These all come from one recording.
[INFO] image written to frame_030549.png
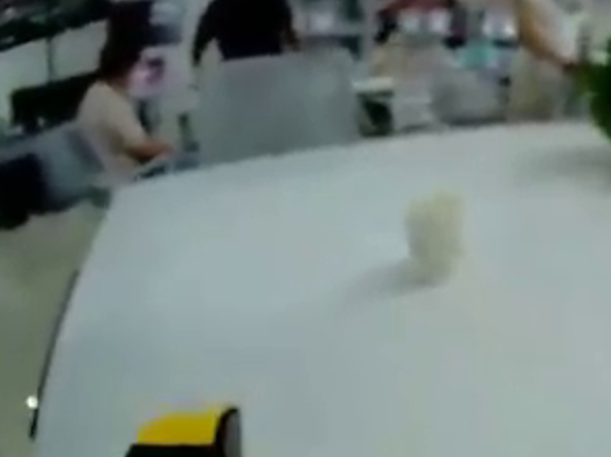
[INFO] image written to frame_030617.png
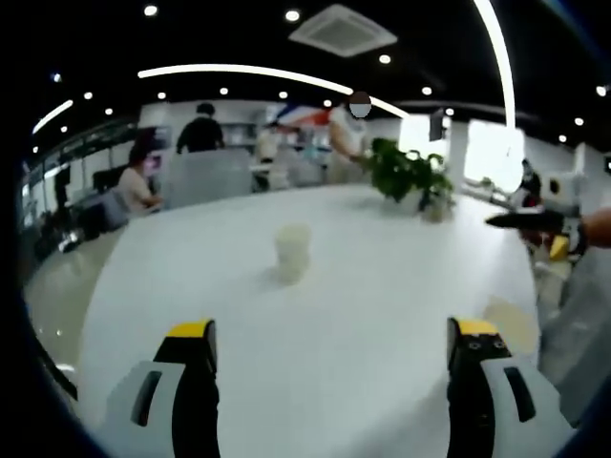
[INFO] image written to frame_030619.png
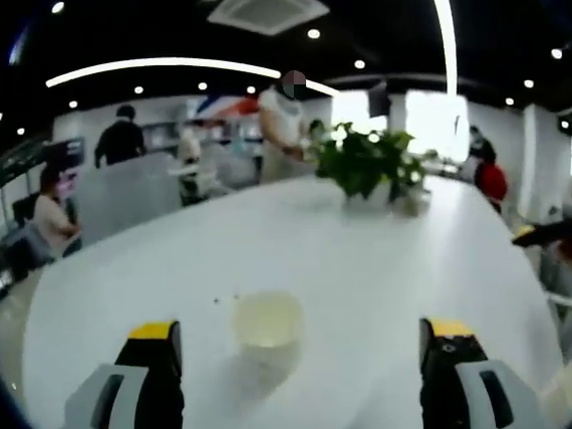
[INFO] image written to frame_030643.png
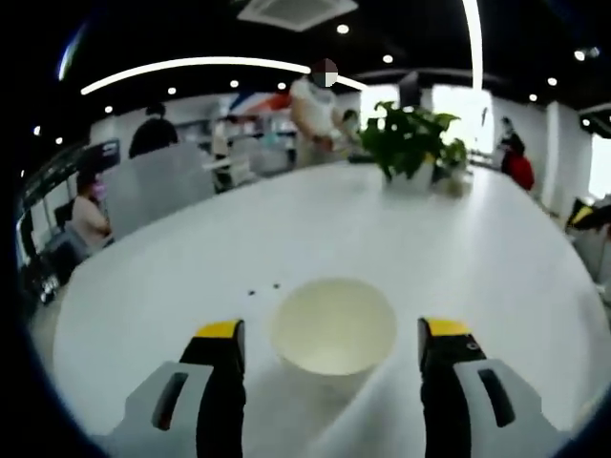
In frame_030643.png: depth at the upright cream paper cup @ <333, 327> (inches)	4.4
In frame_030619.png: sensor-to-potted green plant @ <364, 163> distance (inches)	23.5
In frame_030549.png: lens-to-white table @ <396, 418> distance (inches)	11.9
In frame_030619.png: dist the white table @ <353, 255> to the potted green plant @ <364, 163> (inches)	12.1
